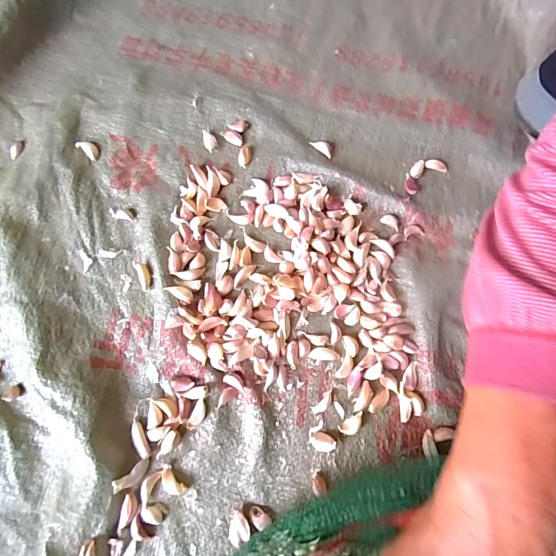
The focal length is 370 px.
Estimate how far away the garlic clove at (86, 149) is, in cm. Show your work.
Opposite edges: (77, 141), (97, 160)
Actual span ≈ 2.9 cm
Span in pixels = √((97 - 77)² + (160 - 141)²) = 28 px
Depth = focal length · actual span / span in pixels = 370 · 2.9 / 28 = 38.3 cm
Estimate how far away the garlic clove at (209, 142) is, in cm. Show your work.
Opposite edges: (203, 129), (211, 153)
Actual span ≈ 2.7 cm
Span in pixels = √((211 - 203)² + (153 - 129)²) = 25 px
Depth = focal length · actual span / span in pixels = 370 · 2.7 / 25 = 40.0 cm
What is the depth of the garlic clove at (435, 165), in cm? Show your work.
Opposite edges: (425, 162), (447, 168)
Actual span ≈ 2.5 cm
Span in pixels = √((447 - 425)² + (168 - 162)²) = 23 px
Depth = focal length · actual span / span in pixels = 370 · 2.5 / 23 = 40.2 cm
